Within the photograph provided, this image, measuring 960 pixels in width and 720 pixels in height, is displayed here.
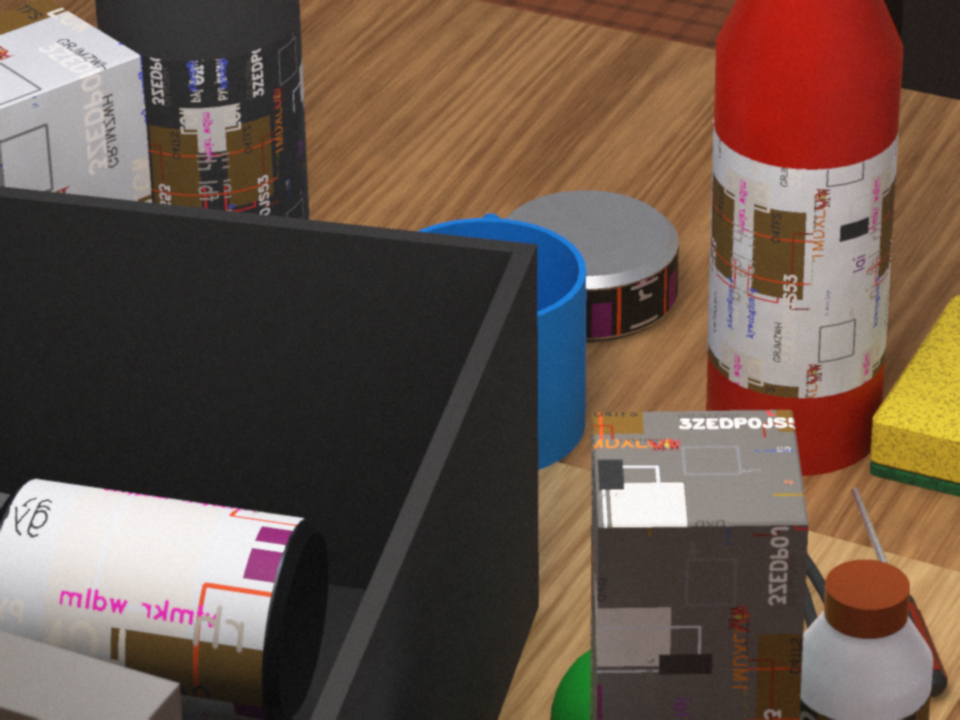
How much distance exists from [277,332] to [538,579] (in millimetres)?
149

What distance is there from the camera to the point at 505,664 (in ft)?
4.41

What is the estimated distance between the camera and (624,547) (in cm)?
110.6

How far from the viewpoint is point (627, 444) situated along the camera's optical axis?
1.14 metres

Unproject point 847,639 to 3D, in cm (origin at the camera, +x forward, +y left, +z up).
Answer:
(123.1, -13.0, -9.9)

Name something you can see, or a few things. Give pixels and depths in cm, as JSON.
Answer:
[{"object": "can", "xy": [170, 592], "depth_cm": 120.1}]

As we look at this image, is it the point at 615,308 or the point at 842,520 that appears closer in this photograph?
the point at 842,520

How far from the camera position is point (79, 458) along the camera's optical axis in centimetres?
140.7

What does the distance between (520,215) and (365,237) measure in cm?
29.1

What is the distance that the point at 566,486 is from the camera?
4.835 ft

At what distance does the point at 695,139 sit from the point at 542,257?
0.25 m

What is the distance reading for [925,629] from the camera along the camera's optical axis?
1.37 m

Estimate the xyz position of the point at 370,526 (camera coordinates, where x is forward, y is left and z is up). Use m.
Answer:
(1.391, 0.044, -0.067)

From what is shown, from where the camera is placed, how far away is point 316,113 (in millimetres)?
1759

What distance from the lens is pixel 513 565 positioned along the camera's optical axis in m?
1.34

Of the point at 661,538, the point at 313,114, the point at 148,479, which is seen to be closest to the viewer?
the point at 661,538

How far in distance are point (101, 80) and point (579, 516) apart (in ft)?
0.89

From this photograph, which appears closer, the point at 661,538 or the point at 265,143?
the point at 661,538
